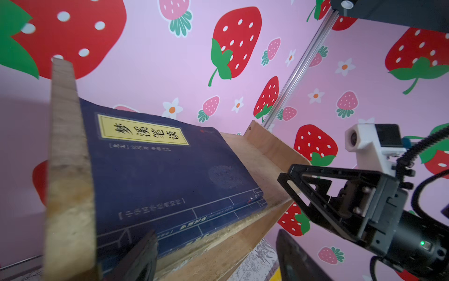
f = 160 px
end effector lateral offset to the navy book located at (172, 179):
left 0.040 meters
end effector lateral offset to the yellow label located at (116, 128):
left 0.094 meters
vertical error from the gripper's centerline to the yellow label located at (116, 128), wrist view:
up 0.037 meters
approach-axis distance from fingertips to the yellow label located at (116, 128):
0.080 meters
forward end effector travel left to the navy book located at (172, 179):
0.055 meters
